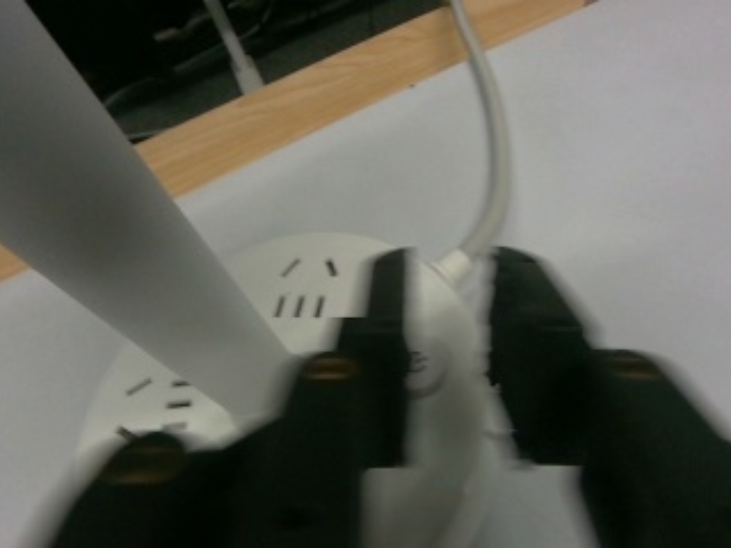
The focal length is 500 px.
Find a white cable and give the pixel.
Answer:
(499,147)

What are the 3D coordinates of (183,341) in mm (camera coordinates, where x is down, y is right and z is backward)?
(13, -34, -96)

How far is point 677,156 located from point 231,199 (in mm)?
189

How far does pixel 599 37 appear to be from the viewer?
0.239 metres

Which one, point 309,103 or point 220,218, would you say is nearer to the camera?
point 220,218

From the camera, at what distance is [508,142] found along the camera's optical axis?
20.8cm

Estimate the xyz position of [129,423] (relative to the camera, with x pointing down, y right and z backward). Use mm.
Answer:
(41, -65, -141)

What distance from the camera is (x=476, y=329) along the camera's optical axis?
0.131 metres

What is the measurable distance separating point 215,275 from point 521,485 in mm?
97

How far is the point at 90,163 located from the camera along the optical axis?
69mm

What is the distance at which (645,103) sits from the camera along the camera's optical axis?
204 mm

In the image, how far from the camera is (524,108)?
0.724 ft

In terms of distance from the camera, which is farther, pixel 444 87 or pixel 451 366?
pixel 444 87

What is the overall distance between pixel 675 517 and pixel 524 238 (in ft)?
0.457

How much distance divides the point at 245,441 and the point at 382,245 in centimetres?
9.3

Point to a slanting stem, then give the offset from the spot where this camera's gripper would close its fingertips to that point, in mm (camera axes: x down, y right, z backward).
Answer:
(69,172), offset (-20, -57, 45)

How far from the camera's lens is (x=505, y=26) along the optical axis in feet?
0.965

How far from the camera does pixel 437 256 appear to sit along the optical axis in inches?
7.21

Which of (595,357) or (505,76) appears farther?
(505,76)
